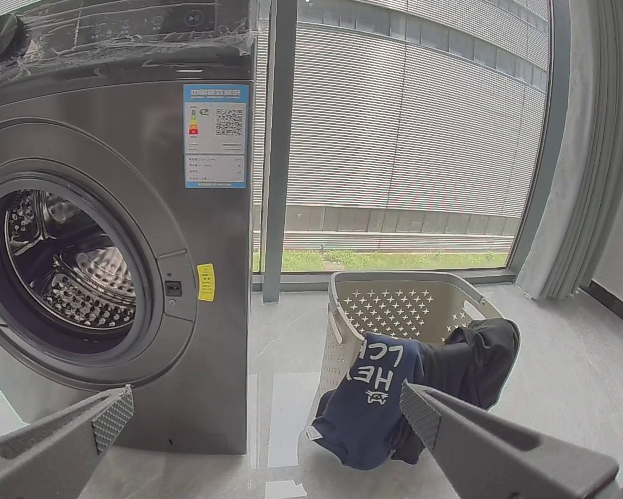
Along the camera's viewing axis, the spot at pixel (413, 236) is 1.382 m out.
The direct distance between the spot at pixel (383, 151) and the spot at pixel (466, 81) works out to 0.542 m.
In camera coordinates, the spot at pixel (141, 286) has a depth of 0.325 m.
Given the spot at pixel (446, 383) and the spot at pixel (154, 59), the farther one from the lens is the spot at pixel (446, 383).
